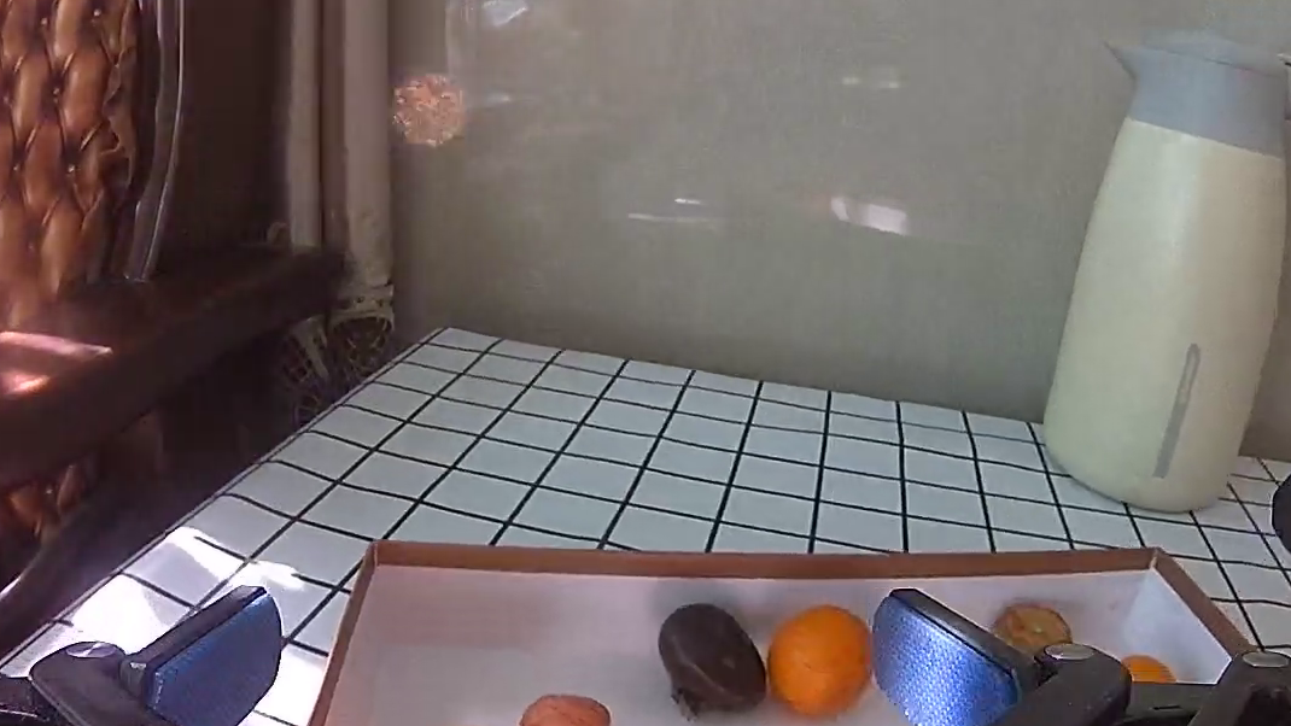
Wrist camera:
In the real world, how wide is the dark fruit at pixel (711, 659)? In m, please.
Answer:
My estimate is 0.032 metres.
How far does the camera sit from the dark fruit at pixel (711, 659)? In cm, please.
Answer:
It's 29.8 centimetres away.
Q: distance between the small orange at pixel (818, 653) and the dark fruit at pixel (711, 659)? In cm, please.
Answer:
Just about 3.7 centimetres.
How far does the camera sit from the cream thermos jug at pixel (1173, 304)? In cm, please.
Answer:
I'd estimate 41.2 centimetres.
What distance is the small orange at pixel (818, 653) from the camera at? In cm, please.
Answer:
Close to 29.3 centimetres.
